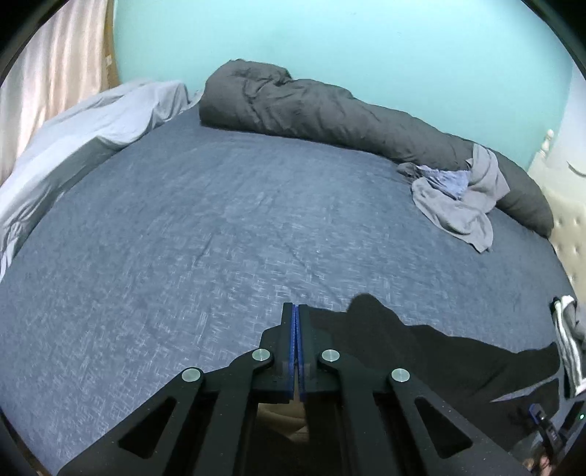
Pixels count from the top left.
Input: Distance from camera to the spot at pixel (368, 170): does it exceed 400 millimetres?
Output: Yes
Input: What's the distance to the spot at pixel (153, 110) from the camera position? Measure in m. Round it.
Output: 0.61 metres
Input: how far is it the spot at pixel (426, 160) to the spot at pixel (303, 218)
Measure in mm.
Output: 546 millimetres
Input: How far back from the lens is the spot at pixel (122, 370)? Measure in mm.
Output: 183 millimetres
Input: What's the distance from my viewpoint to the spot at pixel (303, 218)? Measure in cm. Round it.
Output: 42 centimetres
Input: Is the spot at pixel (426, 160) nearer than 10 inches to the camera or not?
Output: No
